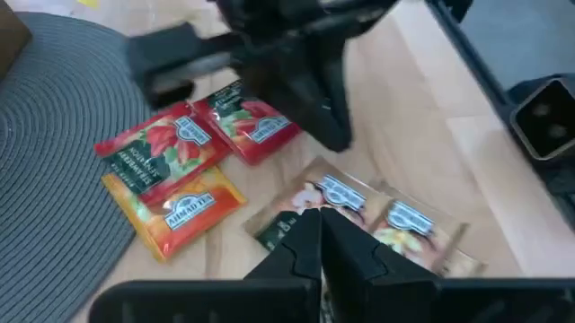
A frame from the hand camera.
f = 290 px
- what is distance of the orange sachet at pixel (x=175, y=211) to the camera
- 7.3 inches
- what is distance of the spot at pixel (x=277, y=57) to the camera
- 6.2 inches
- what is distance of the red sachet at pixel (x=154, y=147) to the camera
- 8.2 inches
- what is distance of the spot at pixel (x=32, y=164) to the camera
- 8.3 inches
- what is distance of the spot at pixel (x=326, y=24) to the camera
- 6.5 inches
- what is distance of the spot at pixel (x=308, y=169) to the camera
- 8.2 inches
